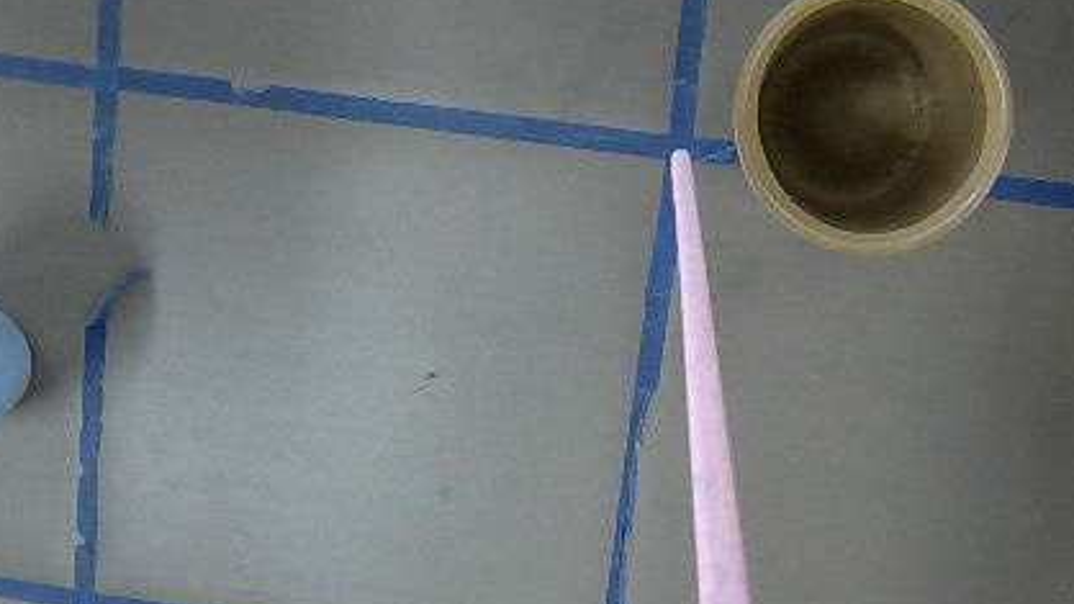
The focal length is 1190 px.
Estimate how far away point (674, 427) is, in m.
0.510
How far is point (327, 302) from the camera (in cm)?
51.5
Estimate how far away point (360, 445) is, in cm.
52.5
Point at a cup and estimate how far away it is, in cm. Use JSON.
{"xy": [872, 88], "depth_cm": 46.4}
